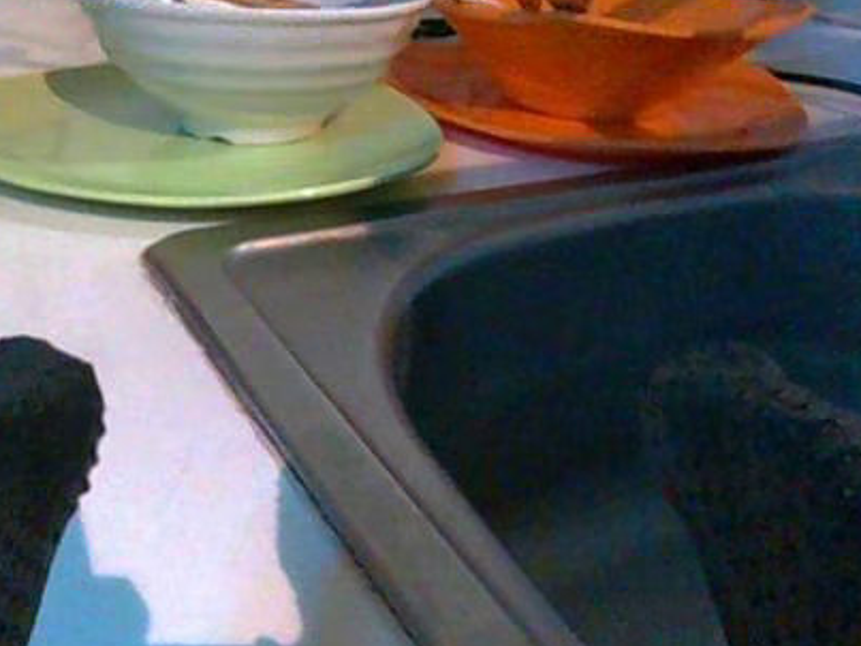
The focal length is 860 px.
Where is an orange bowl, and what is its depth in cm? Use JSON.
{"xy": [669, 39], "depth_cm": 38.6}
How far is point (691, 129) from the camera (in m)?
0.437
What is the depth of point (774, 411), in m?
0.080
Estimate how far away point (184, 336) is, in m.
0.255
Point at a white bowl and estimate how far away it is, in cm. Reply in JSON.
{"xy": [251, 75], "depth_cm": 34.5}
